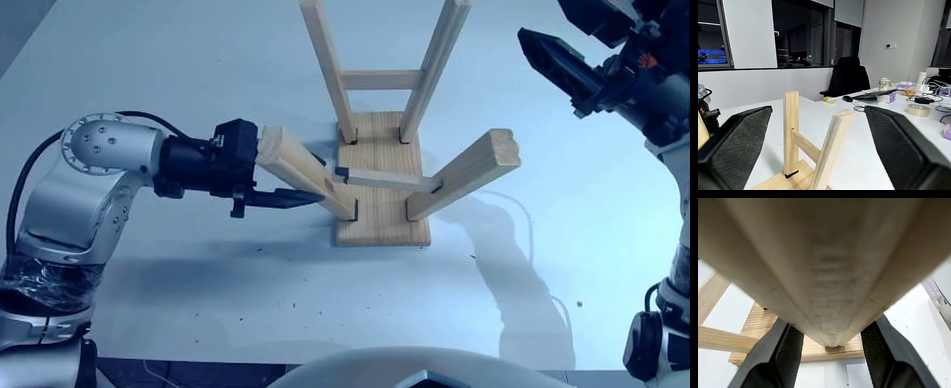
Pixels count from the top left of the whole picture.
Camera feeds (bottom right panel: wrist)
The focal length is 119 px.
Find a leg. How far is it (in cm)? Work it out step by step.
Pixel: (828, 269)
Endpoints: (718, 272), (931, 272)
Apparent size = 931 - 718 = 213 px
True size ~ 7.1 cm
Distance from the camera = focal length * true size / apparent size = 119 * 7.1 / 213 = 4.0 cm
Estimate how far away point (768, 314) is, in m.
0.220
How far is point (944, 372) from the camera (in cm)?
16.7
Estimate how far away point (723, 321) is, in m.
0.283
